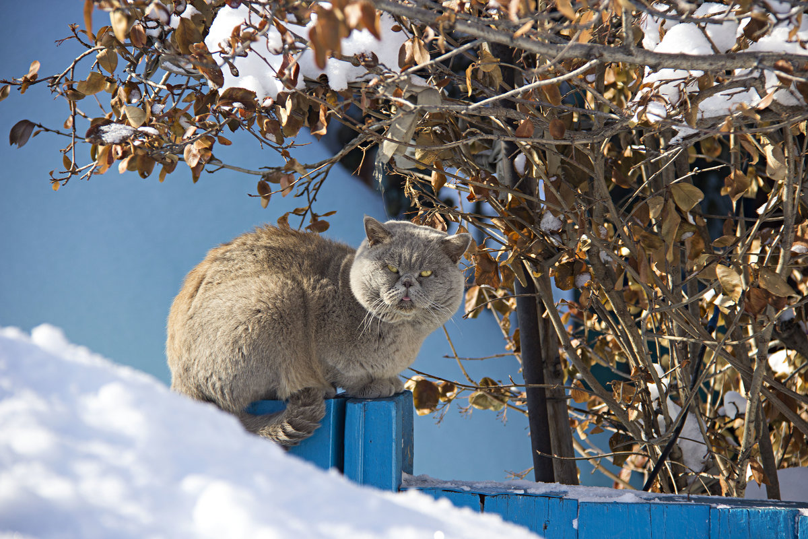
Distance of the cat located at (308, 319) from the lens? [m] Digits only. 0.976
